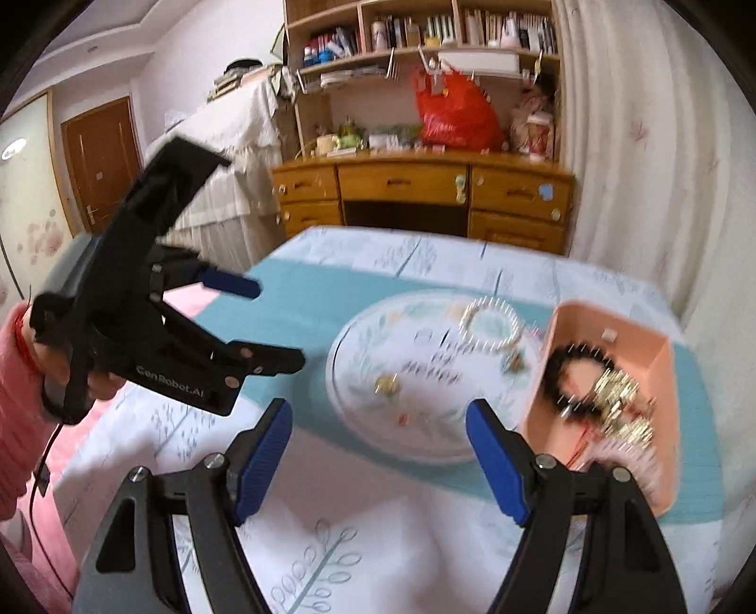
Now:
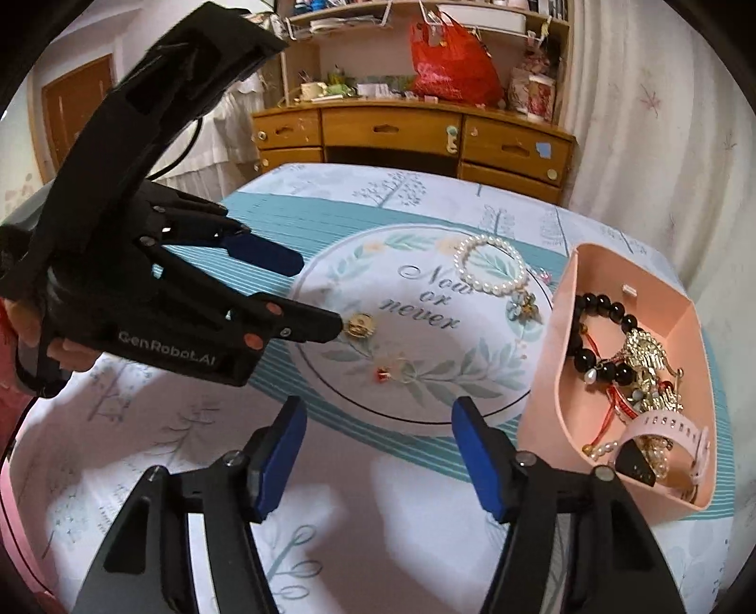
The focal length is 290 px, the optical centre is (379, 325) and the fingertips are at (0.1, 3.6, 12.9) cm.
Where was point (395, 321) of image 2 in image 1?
[412, 379]
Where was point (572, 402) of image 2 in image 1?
[550, 434]
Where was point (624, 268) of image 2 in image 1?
[603, 318]
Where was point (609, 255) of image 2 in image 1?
[588, 309]
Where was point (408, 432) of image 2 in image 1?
[422, 462]
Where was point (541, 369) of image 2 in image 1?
[524, 411]
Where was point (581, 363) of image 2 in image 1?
[561, 402]
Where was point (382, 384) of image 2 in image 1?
[403, 427]
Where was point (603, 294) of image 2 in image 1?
[585, 341]
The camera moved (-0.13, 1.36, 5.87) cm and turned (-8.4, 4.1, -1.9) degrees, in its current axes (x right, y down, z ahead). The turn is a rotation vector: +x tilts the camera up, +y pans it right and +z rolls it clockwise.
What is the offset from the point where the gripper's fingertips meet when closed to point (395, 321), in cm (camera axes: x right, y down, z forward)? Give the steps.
Match in image 1: (412, 379)
Lens distortion: too large to triangulate
Depth ~ 19.2 cm
Right of the camera = (x - centre x) * depth / focal length = (395 - 379) * 19.2 / 290 = 1.1 cm
Down from the camera = (y - centre y) * depth / focal length = (321 - 325) * 19.2 / 290 = -0.3 cm
From the fingertips = (right, down, depth) - fingertips = (1.1, -0.3, 19.2) - (0.1, 3.6, 12.9) = (1.0, -3.9, 6.3) cm
Would closing now pinch that exact spot? no
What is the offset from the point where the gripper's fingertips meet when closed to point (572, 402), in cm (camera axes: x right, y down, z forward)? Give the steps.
Match in image 1: (550, 434)
Lens distortion: significant, but it mostly cancels in the depth
Corrected for the turn = (550, 434) rotated by (8.4, -4.1, 1.9) degrees = (514, 389)
Disparity in x = 514 - 572 = -58 px
Pixels from centre = 514 - 379 = 135 px
Depth = (focal length * move right - pixels from centre * move ahead) / disparity = (290 * (-0.13) - 135 * 5.87) / (-58) = (-37.7 - 792.45) / (-58) = -830.15 / (-58) = 14.3 cm
Right of the camera ~ 11.8 cm
Down from the camera ~ 4.7 cm
From the fingertips = (right, down, depth) - fingertips = (11.8, 4.7, 14.3) - (0.1, 3.6, 12.9) = (11.7, 1.1, 1.4) cm
Would closing now pinch that exact spot? no
